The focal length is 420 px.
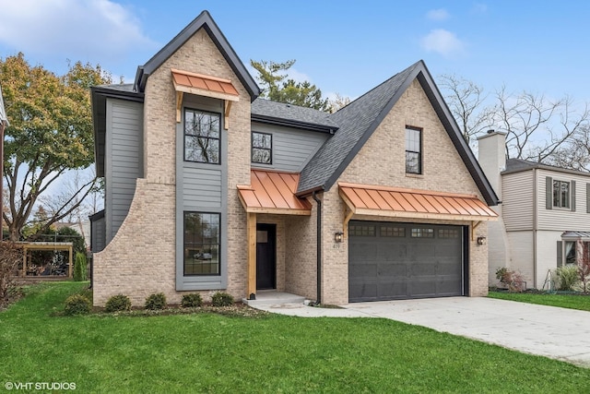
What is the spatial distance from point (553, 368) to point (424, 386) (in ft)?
7.57

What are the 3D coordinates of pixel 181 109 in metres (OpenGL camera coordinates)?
(-3.32, 2.55, -12.38)

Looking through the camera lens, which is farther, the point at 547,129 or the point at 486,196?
the point at 547,129

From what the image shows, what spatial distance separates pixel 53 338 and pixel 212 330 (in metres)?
2.76

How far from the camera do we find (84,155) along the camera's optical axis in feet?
80.6

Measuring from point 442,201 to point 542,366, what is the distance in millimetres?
8304

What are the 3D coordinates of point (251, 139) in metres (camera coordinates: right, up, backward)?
(-1.45, 1.89, -14.02)

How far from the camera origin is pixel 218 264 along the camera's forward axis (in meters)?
12.6

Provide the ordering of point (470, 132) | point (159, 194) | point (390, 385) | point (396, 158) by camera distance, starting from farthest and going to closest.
point (470, 132) → point (396, 158) → point (159, 194) → point (390, 385)

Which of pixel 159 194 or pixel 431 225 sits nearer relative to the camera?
pixel 159 194

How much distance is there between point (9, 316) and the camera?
9570mm

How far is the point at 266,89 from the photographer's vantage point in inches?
1425

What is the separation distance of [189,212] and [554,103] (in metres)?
32.8

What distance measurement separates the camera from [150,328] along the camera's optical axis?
26.9ft

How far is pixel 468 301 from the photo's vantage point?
45.6 ft

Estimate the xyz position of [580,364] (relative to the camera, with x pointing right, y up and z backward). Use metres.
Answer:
(4.42, -2.60, -6.57)

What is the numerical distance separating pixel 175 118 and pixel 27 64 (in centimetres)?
1886

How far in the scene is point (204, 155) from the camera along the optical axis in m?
12.7

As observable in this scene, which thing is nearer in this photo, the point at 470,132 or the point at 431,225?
the point at 431,225

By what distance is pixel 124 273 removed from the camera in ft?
37.1

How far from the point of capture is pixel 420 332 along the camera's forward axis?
27.8 feet

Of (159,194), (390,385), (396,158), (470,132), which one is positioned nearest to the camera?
(390,385)

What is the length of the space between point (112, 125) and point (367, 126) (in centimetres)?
776
